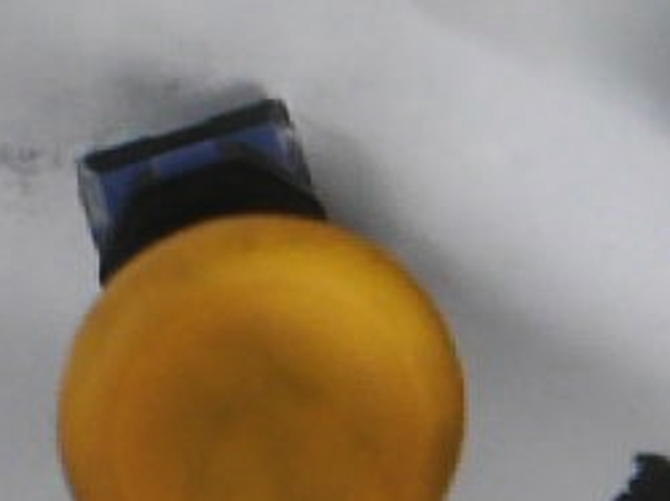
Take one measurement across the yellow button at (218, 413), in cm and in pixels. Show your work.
Physical size ≈ 3.7 cm
Endpoints: (60, 413), (462, 413)
Apparent size = 462 - 60 = 402 px
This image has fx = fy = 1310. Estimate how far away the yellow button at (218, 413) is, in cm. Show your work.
Depth = focal length * physical size / apparent size = 1310 * 3.7 / 402 = 12.1 cm
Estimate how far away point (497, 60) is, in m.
0.192
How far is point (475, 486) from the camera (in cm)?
20.7
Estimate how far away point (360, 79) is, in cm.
19.1
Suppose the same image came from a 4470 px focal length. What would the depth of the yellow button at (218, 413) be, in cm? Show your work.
Depth = focal length * physical size / apparent size = 4470 * 3.7 / 402 = 41.1 cm
